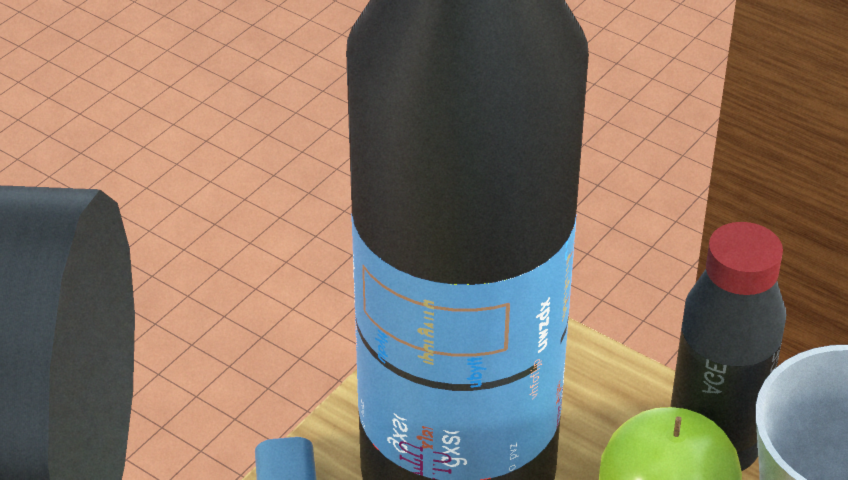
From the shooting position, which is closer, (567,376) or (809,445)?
(809,445)

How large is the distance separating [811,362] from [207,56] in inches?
74.18

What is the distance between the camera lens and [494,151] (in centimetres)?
64.3

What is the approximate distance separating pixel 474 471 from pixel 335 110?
174.7 centimetres

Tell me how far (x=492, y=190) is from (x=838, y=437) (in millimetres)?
232

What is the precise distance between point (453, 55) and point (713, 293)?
0.626ft

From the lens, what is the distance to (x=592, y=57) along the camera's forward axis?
2.568 m

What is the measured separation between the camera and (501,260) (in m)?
0.681

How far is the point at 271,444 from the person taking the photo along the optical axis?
0.805 meters

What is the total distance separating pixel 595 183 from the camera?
7.786 ft

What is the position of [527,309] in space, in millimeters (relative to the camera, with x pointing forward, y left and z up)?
(706, -40, -27)

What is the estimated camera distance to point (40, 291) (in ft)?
0.935

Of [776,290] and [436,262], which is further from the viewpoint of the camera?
[776,290]

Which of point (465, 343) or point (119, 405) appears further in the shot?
point (465, 343)

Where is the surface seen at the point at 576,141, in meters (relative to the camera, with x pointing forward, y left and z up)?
(0.673, -0.056, 0.036)

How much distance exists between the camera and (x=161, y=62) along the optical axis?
2558mm

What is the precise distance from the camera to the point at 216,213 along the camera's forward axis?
233.0 centimetres
